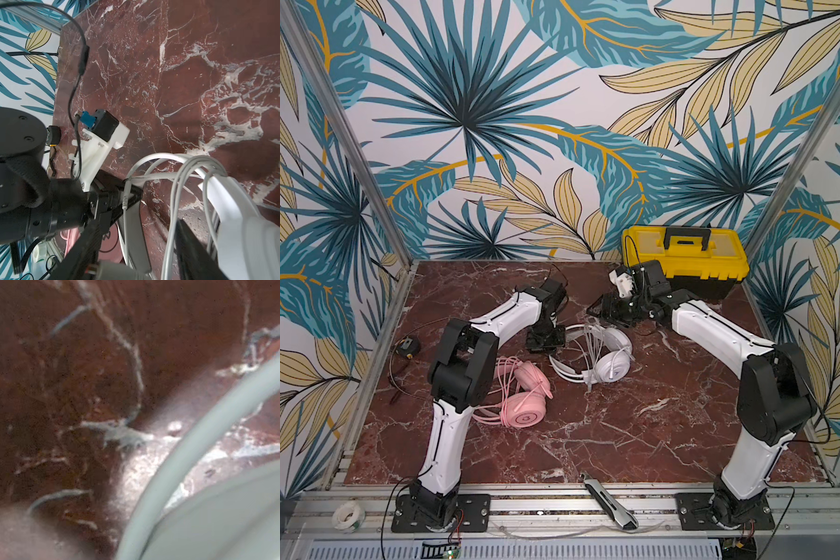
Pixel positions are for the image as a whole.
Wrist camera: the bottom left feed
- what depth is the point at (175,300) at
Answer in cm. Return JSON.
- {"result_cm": 8.0}
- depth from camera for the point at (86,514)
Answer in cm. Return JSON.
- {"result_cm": 9.8}
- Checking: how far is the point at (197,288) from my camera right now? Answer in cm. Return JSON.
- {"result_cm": 8.0}
